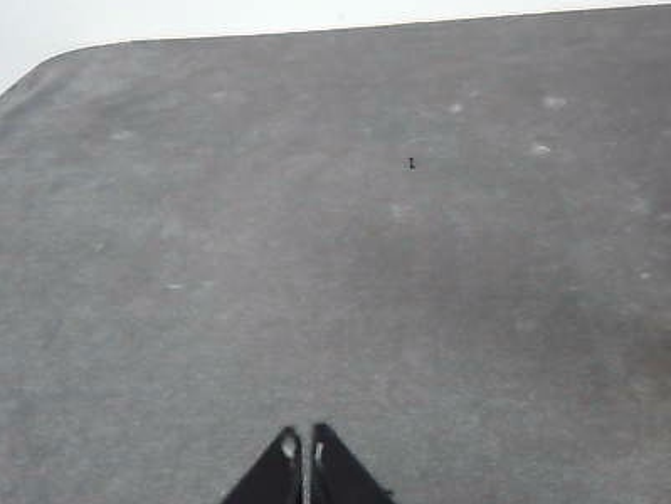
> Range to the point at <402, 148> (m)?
Somewhere near 0.478 m.
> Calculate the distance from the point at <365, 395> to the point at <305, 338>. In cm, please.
About 4.5 cm, straight-line.
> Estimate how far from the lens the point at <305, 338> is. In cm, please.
Roughly 33.1 cm from the viewpoint.
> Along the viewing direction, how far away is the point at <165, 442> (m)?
About 0.285 m.
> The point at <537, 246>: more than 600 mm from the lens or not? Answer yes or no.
No
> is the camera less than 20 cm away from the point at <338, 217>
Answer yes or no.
No
